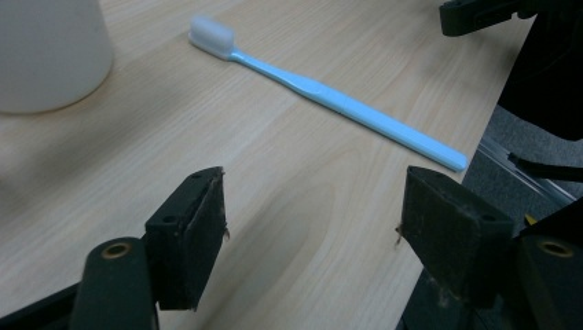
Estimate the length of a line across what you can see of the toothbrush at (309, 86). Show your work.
Physical size ≈ 18.7 cm
Endpoints: (190, 26), (465, 164)
Size in pixels = √((465 − 190)² + (164 − 26)²) = 308 px
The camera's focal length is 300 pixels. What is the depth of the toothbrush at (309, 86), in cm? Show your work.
Depth = focal length × physical size / size in pixels = 300 × 18.7 / 308 = 18.2 cm
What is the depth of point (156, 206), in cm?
13.3
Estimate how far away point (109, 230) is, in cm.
12.4
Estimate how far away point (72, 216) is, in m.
0.123
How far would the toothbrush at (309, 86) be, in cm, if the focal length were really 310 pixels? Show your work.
Depth = focal length × physical size / size in pixels = 310 × 18.7 / 308 = 18.8 cm
